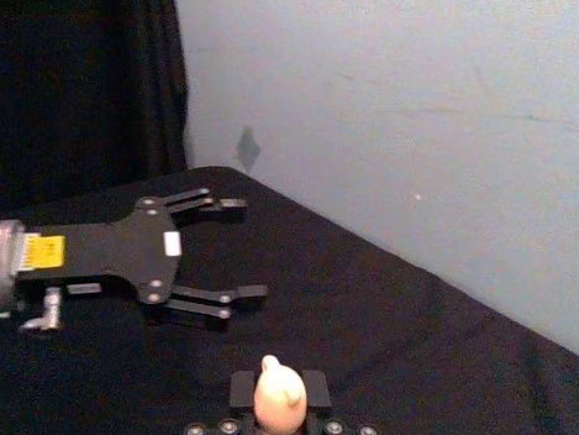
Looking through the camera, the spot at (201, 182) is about 758 mm away.
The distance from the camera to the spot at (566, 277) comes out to 404 mm.
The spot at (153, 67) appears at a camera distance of 837 mm.
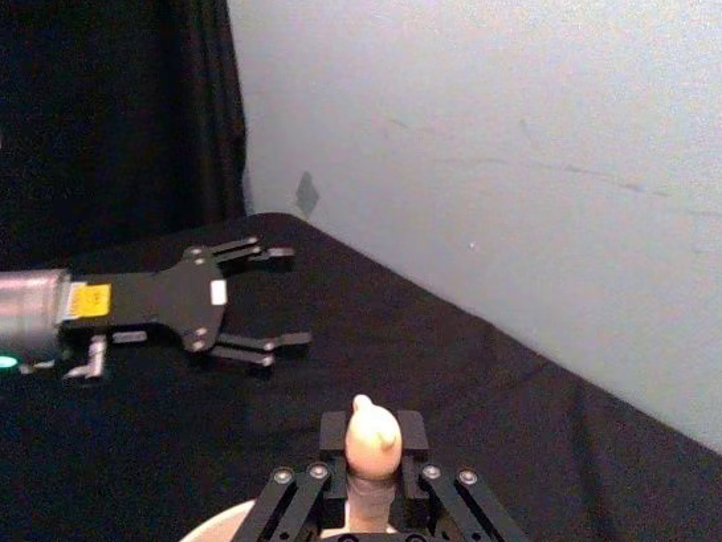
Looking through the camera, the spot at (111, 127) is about 821 mm away.
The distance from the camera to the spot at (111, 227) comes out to 877 mm.
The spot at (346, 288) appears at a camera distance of 613 mm.
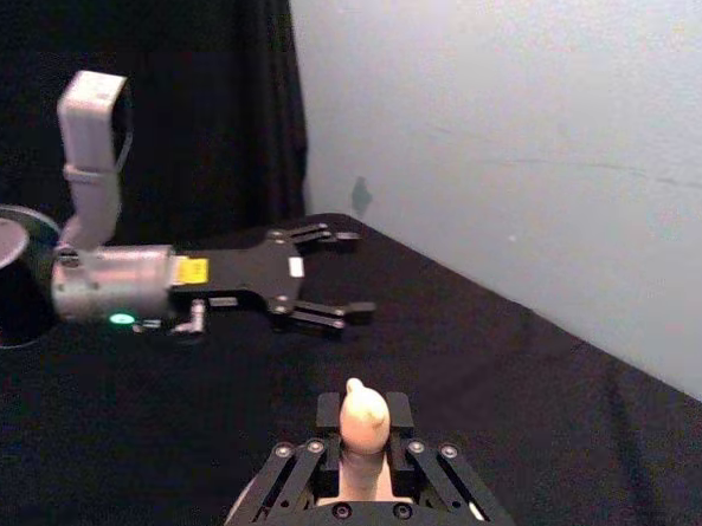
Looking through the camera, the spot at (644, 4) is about 361 mm away.
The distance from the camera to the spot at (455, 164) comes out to 588 mm.
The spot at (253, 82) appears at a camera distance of 877 mm.
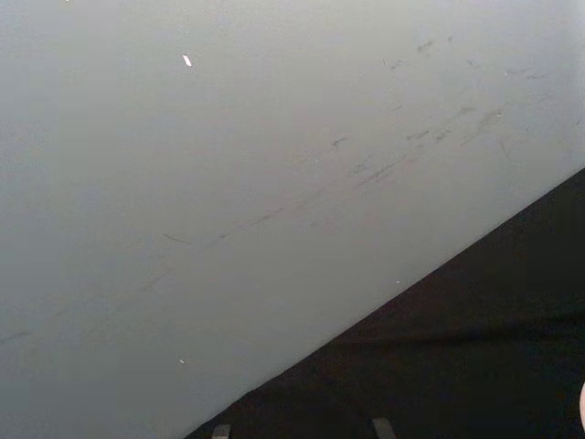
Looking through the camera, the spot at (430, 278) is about 334 mm away.
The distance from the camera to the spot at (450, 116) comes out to 443 mm.
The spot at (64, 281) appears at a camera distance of 339 mm.
